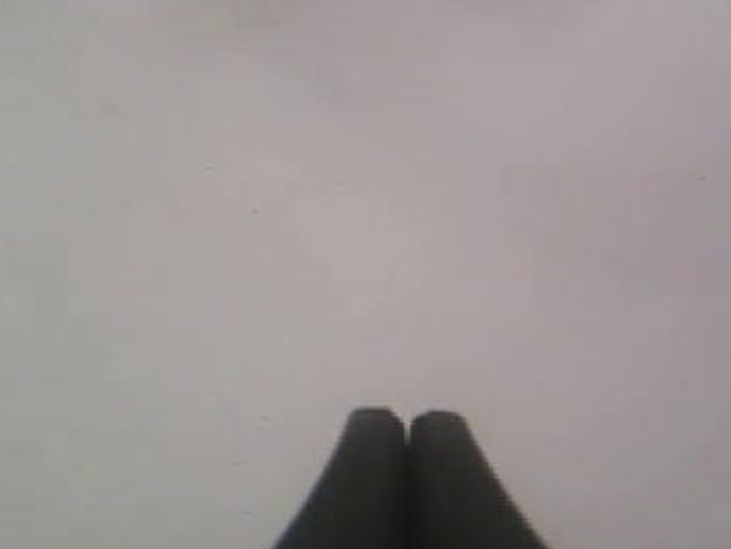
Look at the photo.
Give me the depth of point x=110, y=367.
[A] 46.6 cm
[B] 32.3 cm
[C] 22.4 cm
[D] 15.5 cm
B
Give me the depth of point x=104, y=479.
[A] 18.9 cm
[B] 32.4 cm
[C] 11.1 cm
B
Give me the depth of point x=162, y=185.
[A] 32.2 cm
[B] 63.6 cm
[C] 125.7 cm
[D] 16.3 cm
A
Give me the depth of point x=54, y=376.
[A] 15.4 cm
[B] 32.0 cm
B
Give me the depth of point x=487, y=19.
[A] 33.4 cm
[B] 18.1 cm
A
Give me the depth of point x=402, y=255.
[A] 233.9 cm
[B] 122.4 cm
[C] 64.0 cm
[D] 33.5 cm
D
